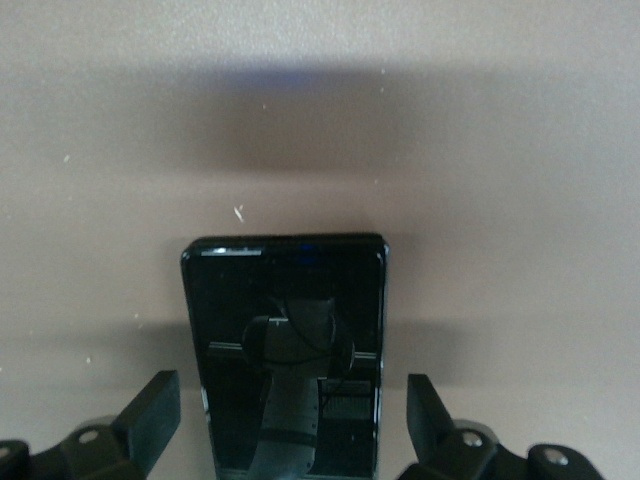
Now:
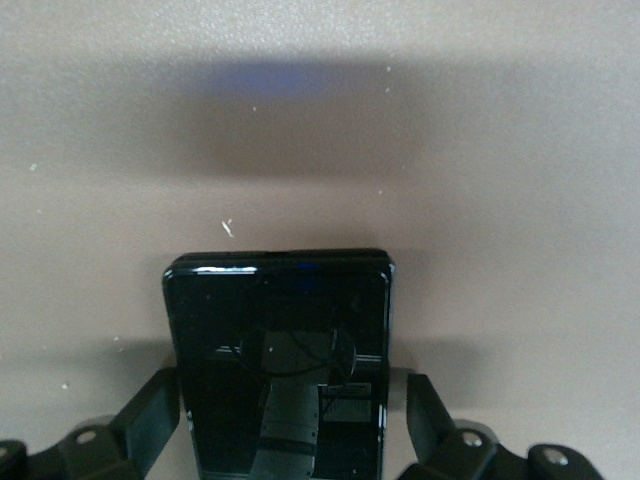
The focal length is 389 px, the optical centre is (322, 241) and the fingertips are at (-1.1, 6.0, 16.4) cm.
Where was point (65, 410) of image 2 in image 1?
[87, 386]
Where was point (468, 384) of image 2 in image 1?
[456, 363]
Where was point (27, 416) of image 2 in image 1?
[52, 391]
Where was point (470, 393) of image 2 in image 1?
[457, 372]
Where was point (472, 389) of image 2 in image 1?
[459, 368]
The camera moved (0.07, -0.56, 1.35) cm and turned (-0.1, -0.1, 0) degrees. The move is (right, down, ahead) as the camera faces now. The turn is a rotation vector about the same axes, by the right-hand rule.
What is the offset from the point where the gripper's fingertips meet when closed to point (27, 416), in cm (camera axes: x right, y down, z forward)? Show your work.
In image 1: (52, 391)
Lens distortion: small
Without the rotation = (52, 391) rotated by (0.1, 0.1, 0) degrees = (53, 390)
Disparity in x = 53 - 27 = 26 px
Pixels from centre = 53 - 322 = -269 px
Depth = (focal length * move right - pixels from centre * move ahead) / disparity = (389 * 0.07 - (-269) * 1.35) / 26 = (27.23 - (-363.15)) / 26 = 390.38 / 26 = 15.0 cm
Right of the camera = (x - centre x) * depth / focal length = (27 - 322) * 15.0 / 389 = -11.4 cm
Down from the camera = (y - centre y) * depth / focal length = (416 - 241) * 15.0 / 389 = 6.7 cm
Offset = (right, down, depth) - fingertips = (-11.4, 6.7, 15.0) - (-1.1, 6.0, 16.4) = (-10.3, 0.7, -1.4) cm
Is that point where the fingertips would close? no
